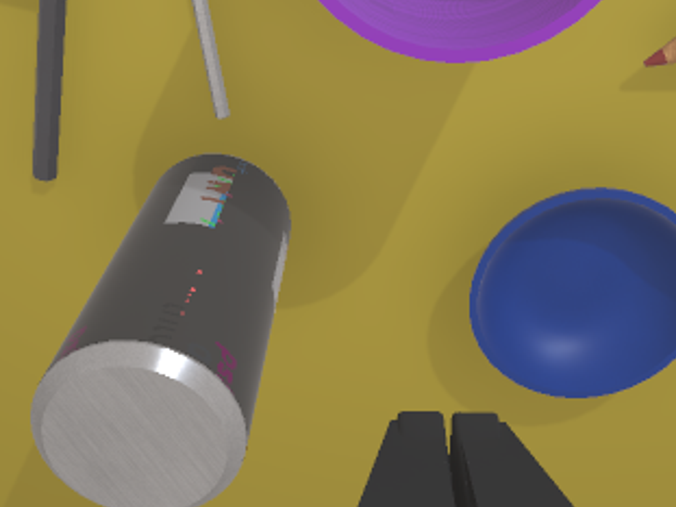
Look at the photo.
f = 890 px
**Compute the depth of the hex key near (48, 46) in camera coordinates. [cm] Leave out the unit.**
30.1

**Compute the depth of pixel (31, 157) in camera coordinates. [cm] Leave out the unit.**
32.7

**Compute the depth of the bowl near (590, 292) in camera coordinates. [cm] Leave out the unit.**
33.7

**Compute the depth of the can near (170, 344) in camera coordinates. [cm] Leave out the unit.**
20.8

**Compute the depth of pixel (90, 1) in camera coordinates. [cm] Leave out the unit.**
30.1

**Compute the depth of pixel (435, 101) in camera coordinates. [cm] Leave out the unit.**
31.1

